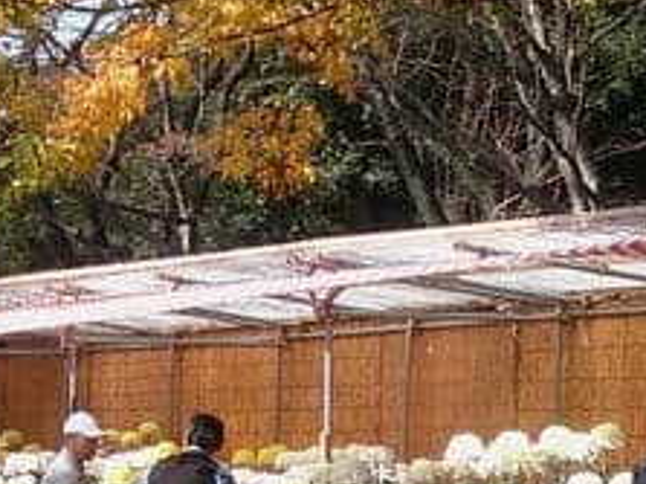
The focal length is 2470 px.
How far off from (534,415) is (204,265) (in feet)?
9.83

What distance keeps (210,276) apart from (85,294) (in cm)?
200

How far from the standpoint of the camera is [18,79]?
51.4ft

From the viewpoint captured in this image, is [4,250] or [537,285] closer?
[537,285]

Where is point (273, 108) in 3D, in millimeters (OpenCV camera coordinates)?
(-465, -1265, 23537)

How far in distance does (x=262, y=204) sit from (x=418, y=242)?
54.1 ft

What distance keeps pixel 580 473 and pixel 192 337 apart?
9791 millimetres

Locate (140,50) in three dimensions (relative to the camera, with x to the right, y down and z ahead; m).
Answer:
(-1.12, -1.18, 15.30)

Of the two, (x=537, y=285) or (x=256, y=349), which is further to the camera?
(x=256, y=349)

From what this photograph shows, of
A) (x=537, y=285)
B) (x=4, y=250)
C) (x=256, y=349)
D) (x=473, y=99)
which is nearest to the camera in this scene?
(x=537, y=285)

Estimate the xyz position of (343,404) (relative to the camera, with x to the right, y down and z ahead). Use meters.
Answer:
(0.19, 1.48, 22.61)

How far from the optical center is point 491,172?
27010 mm

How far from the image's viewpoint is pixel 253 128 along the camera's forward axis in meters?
22.6

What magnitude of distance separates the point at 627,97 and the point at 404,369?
8317 mm

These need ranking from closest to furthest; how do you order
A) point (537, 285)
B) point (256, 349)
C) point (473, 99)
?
point (537, 285), point (256, 349), point (473, 99)

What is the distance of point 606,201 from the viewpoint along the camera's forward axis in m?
28.2

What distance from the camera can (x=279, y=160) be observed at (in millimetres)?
22130

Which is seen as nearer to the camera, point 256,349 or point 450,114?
point 256,349

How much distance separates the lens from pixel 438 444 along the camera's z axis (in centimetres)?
2128

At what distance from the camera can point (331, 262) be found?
18.3 meters

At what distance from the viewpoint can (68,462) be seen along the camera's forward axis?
52.4 feet

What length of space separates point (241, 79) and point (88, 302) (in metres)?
9.64

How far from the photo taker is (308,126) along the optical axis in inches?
868
